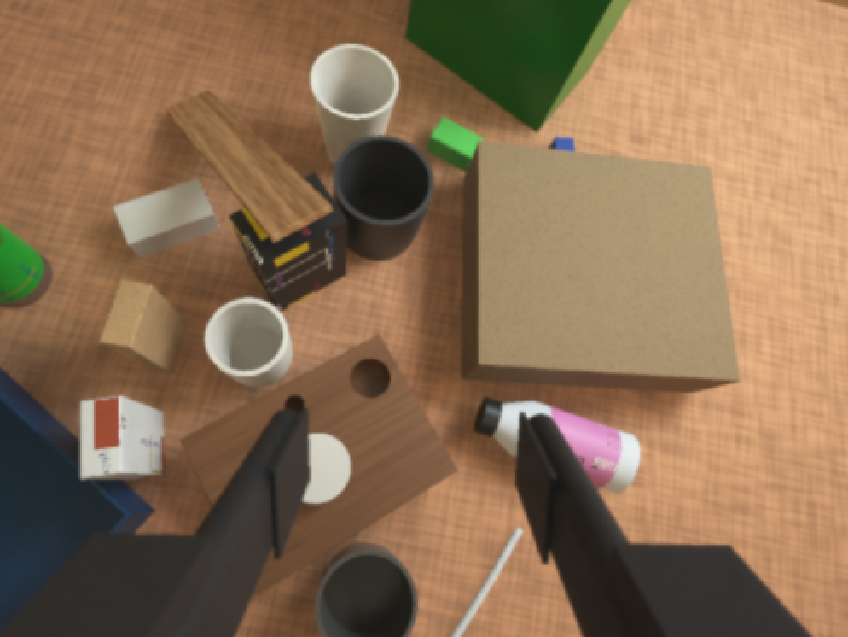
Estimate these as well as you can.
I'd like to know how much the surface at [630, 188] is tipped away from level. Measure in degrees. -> 0
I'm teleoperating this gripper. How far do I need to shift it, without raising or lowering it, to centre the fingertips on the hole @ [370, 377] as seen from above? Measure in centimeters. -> 6.6
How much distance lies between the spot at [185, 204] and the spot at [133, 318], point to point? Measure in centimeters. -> 13.5
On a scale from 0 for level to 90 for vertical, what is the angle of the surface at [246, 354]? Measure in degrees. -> 0
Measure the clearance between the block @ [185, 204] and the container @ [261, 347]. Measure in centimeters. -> 9.1
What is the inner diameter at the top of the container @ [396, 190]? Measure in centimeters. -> 7.1
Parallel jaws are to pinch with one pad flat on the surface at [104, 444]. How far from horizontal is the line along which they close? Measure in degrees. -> 90
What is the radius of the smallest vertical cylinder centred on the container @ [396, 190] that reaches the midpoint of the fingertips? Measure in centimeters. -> 21.5
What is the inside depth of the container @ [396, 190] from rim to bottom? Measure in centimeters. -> 7.4
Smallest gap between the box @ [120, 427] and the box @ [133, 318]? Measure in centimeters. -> 3.0
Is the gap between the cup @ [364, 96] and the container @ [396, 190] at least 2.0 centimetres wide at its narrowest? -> No
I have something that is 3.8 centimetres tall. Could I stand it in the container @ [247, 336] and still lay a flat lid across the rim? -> Yes
